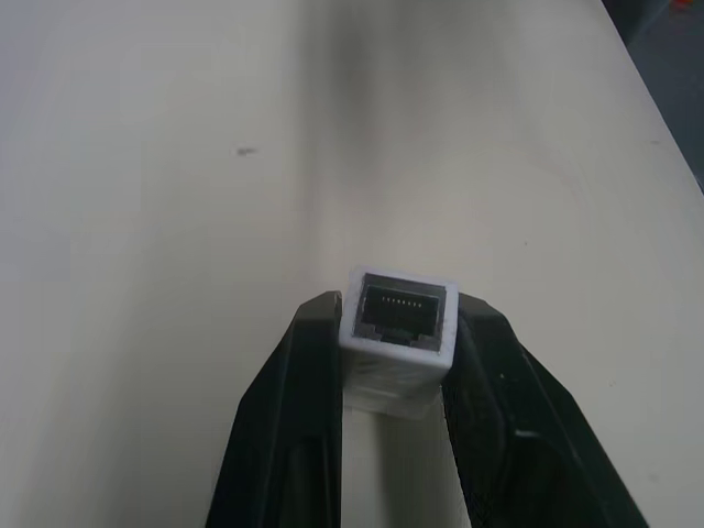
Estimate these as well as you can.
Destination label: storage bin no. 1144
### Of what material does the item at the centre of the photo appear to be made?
Its outer body appears to be made of plastic.

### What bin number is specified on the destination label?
The specified bin number is 1144.

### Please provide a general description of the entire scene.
Two black gripper fingers hold a small white, box-shaped connector with a dark rectangular socket facing the camera. Beneath it is a pale, mostly bare surface with a few small marks and soft shadows. A darker area is visible beyond the edge of the surface at the upper right.

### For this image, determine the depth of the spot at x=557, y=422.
6.1 centimeters

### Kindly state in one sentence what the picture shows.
The picture shows a small white connector with a socket opening, held between two black gripper fingers above a pale surface.

